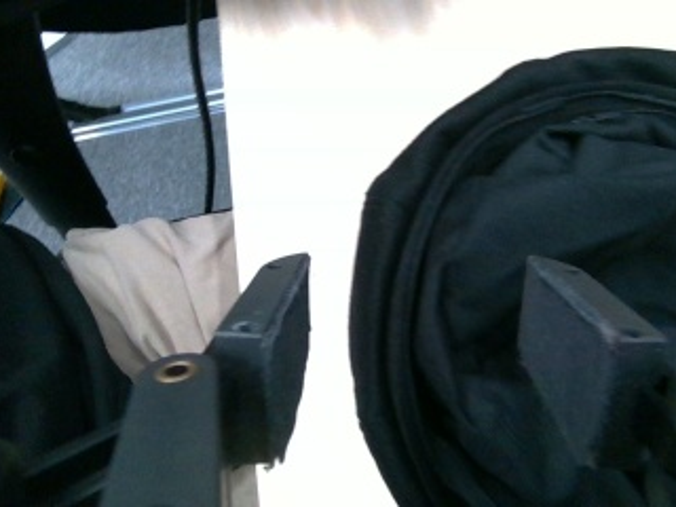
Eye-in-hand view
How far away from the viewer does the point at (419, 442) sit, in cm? About 15.2 centimetres.
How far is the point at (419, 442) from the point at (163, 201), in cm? Roughly 95.7 centimetres in a straight line.
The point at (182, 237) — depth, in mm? It's 349 millimetres away.
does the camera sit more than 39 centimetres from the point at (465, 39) no
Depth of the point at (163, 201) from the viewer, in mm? It's about 1005 millimetres away.
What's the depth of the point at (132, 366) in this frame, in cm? That's 31.1 centimetres.
